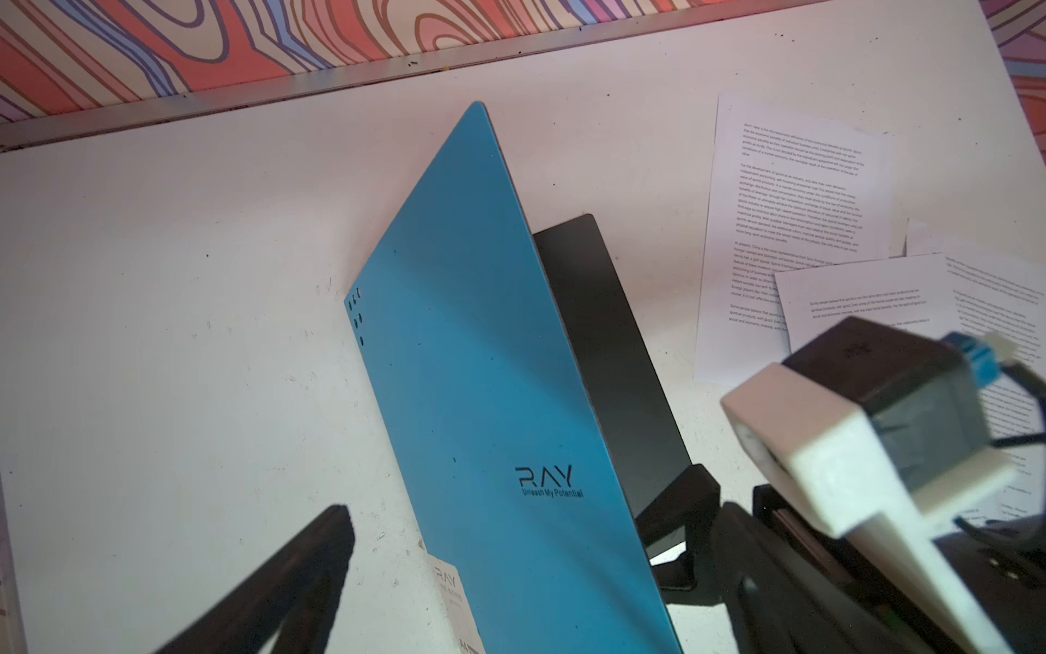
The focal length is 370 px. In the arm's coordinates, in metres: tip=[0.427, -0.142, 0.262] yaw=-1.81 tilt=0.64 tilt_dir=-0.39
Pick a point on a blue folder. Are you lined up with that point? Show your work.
Blue folder: at (517, 498)
Spot straight below the gripper: (502, 467)
Gap right in the picture ≈ 0.007 m
Gap up in the picture ≈ -0.014 m
Picture right, in the arm's axes = (cos(yaw), sin(yaw)) = (cos(-1.81), sin(-1.81)) = (-0.237, -0.972)
Picture up, in the arm's axes = (-sin(yaw), cos(yaw)) = (0.972, -0.237)
Move = gap right × picture right + gap up × picture up = 0.007 × (-0.237, -0.972) + (-0.014) × (0.972, -0.237) = (-0.015, -0.003) m
New position = tip + move = (0.427, -0.142) + (-0.015, -0.003) = (0.412, -0.145) m
Distance to move = √((-0.015)² + (-0.003)²) = 0.015 m
Lined up (within 0.02 m)? 0.015 < 0.02, so yes
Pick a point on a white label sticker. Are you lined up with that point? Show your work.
White label sticker: at (448, 580)
Spot straight below the gripper: (502, 467)
Gap right in the picture ≈ -0.034 m
Gap up in the picture ≈ -0.102 m
Picture right, in the arm's axes = (cos(yaw), sin(yaw)) = (cos(-1.81), sin(-1.81)) = (-0.237, -0.972)
Picture up, in the arm's axes = (-sin(yaw), cos(yaw)) = (0.972, -0.237)
Move = gap right × picture right + gap up × picture up = -0.034 × (-0.237, -0.972) + (-0.102) × (0.972, -0.237) = (-0.091, 0.057) m
New position = tip + move = (0.427, -0.142) + (-0.091, 0.057) = (0.336, -0.085) m
Distance to move = √((-0.091)² + 0.057²) = 0.107 m
Lined up (within 0.02 m)? 0.107 ≥ 0.02, so no
